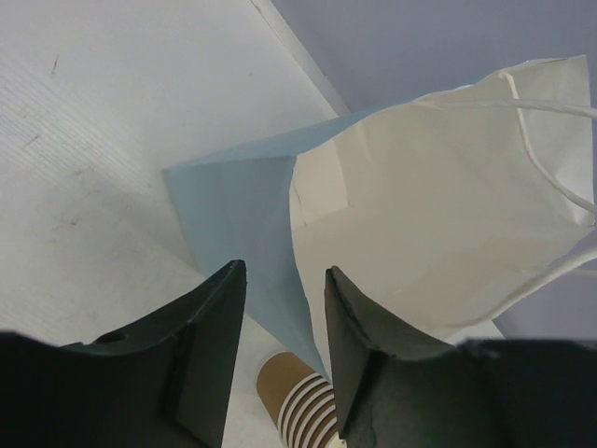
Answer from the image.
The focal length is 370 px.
Q1. What's the depth of pixel (29, 283) in this frame, in centimetres? Just the number.
A1. 31.7

Q2. Checking: how far is pixel (29, 283) from pixel (370, 66), in centimetres? Just the number.
A2. 40.0

Q3. Which lies at a shorter distance from the camera: pixel (128, 343) or pixel (370, 66)?
A3. pixel (128, 343)

Q4. What is the depth value of pixel (175, 124), in centimetres? Just the number.
A4. 36.3

Q5. Tell me how far into the scene pixel (206, 125) sits, measured from the camera. (Unit: centimetres) Just the number.
A5. 37.8

Q6. depth of pixel (78, 250)
(Unit: centimetres) Just the number.
A6. 33.3

Q7. Report the depth value at pixel (30, 245). (Unit: centimetres) Just the number.
A7. 31.4

